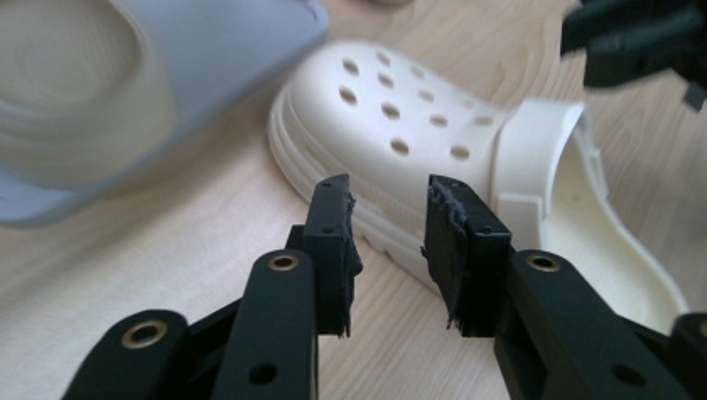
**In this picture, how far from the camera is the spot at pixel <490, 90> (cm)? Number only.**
31.2

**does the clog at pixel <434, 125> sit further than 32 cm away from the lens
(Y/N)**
N.

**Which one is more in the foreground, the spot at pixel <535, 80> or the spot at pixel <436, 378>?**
spot at pixel <436, 378>

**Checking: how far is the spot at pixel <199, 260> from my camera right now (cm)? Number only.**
19.0

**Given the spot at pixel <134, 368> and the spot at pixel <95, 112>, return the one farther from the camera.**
spot at pixel <95, 112>

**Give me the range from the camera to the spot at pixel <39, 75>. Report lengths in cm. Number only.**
16.6

